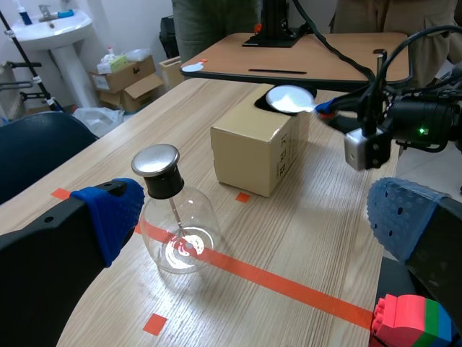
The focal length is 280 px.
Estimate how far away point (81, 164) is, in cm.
56.7
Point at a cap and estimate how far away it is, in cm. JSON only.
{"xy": [154, 163], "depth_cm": 28.2}
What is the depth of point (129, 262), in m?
0.377
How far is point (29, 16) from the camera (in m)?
1.926
